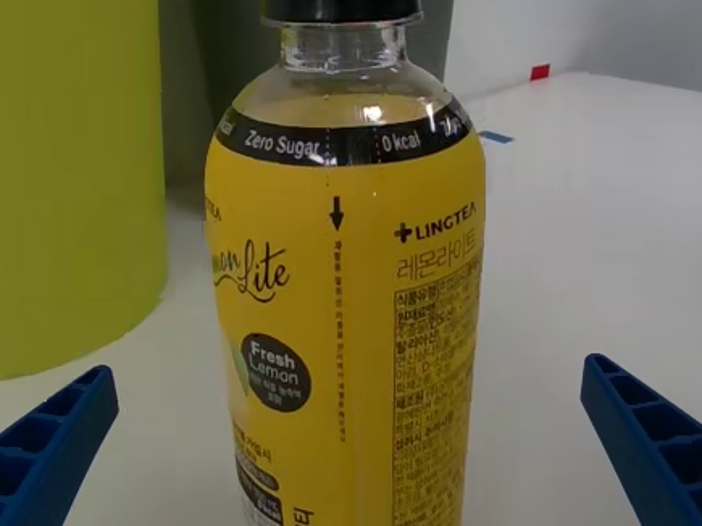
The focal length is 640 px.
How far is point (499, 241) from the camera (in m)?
0.43
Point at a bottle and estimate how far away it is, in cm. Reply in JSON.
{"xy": [344, 218], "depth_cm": 11.6}
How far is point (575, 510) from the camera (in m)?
0.23
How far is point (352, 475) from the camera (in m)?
0.14
